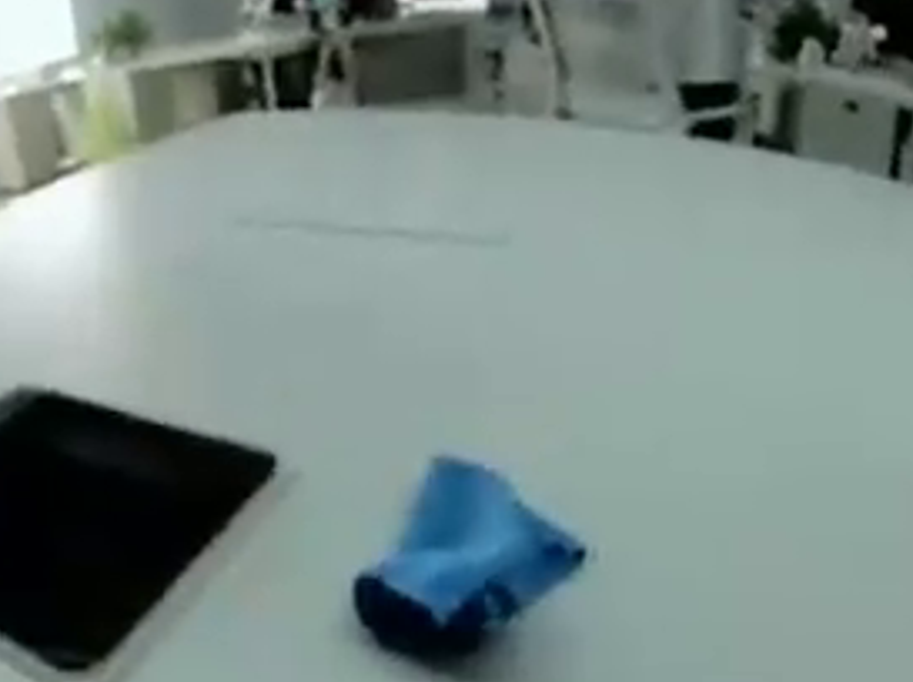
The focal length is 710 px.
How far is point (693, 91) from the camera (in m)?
1.871
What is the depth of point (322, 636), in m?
0.274
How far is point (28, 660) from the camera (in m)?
0.263
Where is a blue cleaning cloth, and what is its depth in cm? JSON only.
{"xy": [476, 553], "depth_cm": 25.2}
